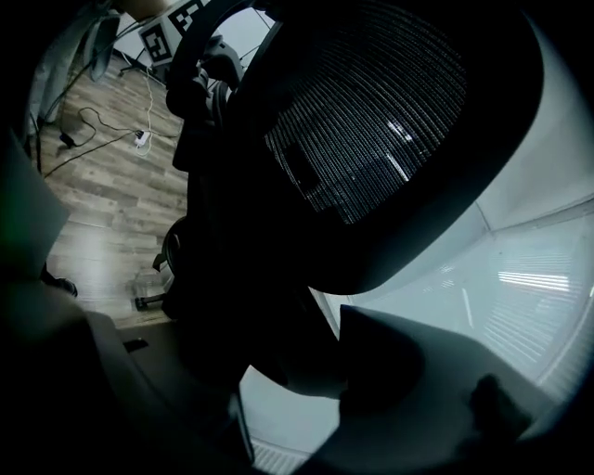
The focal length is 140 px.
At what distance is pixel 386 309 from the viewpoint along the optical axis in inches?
40.02

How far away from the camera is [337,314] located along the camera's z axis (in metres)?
0.761

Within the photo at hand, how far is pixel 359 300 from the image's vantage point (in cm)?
119.9
